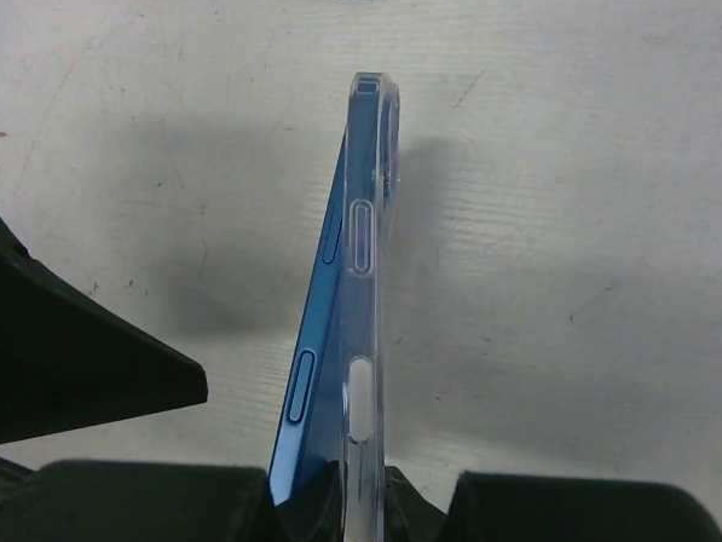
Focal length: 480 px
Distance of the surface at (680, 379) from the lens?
About 6.9 in.
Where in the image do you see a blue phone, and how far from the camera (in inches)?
(319, 339), 4.4 in
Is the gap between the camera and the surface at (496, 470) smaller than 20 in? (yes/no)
Yes.
